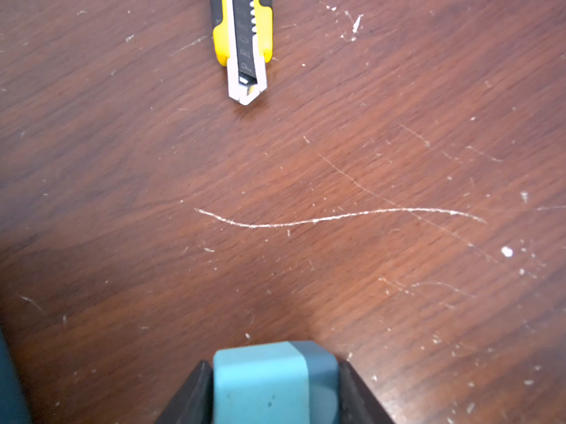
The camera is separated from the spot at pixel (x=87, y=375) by 9.9 centimetres.
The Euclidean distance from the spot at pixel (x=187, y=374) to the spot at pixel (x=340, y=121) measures 13.6 centimetres.
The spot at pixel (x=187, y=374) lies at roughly 10.1 centimetres from the camera.
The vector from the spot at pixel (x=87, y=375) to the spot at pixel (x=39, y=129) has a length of 11.8 centimetres.
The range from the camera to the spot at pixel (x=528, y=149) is 12.8 centimetres.
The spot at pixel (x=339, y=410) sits 7.4 centimetres from the camera.
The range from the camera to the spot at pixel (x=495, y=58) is 13.6 centimetres.
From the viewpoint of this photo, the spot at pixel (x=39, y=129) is 12.0 centimetres away.
